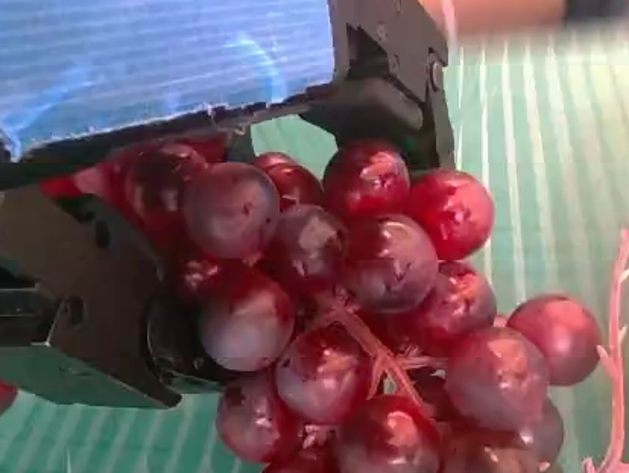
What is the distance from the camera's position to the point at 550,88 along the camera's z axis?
0.874 ft

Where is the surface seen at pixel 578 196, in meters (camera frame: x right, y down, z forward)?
(0.098, -0.015, 0.216)

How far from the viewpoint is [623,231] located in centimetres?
20.0

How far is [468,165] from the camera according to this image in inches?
9.53

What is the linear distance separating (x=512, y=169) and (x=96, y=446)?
0.179 meters

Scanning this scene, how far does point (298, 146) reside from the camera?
0.273 metres

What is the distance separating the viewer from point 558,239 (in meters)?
0.205

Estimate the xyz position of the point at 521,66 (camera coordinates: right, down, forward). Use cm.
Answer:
(10.1, -8.3, 28.5)

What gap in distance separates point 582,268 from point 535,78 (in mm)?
119

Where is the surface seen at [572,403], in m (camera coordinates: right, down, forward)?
(0.071, 0.046, 0.163)

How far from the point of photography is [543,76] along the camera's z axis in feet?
0.901

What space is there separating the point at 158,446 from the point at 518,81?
22.0 cm

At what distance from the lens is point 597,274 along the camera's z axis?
19.1 cm

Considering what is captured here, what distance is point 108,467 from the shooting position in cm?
18.3

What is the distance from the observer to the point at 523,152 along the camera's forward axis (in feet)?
0.787
